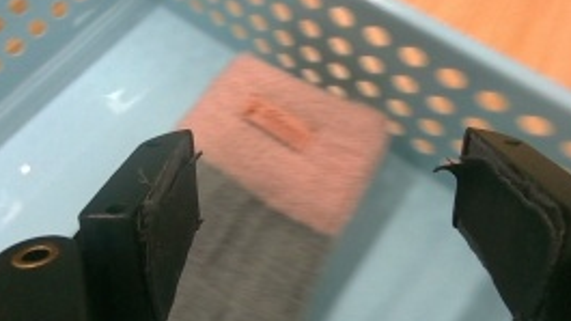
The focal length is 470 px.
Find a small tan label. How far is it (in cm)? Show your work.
Position in the image: (268, 115)
Edge pixels: (246, 104), (309, 142)
Size in the image = sqrt((309 - 246)**2 + (142 - 104)**2) = 74 px
Real size ~ 3.1 cm
Distance = focal length * real size / size in the image = 470 * 3.1 / 74 = 19.7 cm
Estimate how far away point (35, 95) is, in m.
0.249
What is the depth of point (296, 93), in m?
0.193
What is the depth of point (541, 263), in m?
0.077
